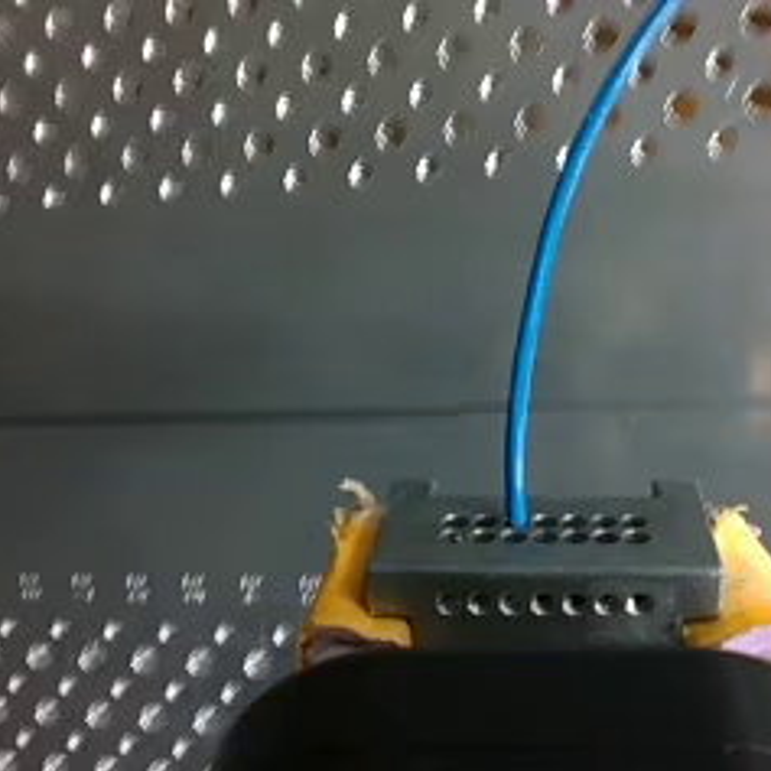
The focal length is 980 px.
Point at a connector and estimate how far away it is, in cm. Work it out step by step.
Position in the image: (551, 544)
Opposite edges: (372, 562), (717, 562)
Size in pixels = 717 - 372 = 345 px
Real size ≈ 4.2 cm
Depth = focal length × real size / size in pixels = 980 × 4.2 / 345 = 11.9 cm
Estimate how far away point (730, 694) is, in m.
0.09
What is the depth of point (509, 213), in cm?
26.8
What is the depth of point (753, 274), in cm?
25.6
